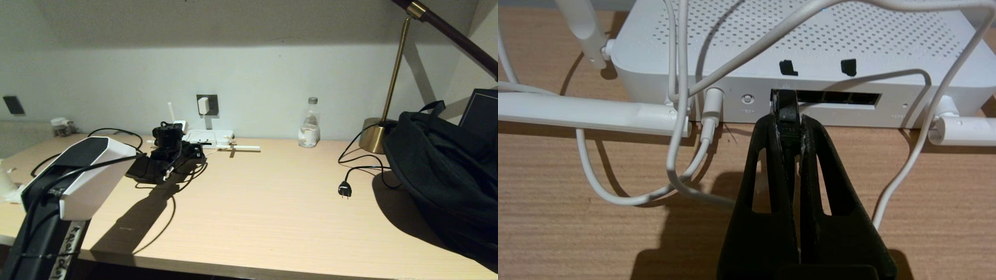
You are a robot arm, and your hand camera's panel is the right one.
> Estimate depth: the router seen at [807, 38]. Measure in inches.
6.8in.
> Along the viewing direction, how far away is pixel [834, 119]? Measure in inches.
7.0in.
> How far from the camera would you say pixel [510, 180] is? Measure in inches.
6.3in.
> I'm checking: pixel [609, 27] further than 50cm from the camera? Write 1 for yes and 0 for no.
0
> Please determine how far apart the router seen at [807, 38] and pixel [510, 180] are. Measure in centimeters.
17.8cm.
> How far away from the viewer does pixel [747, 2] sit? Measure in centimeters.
19.3cm.
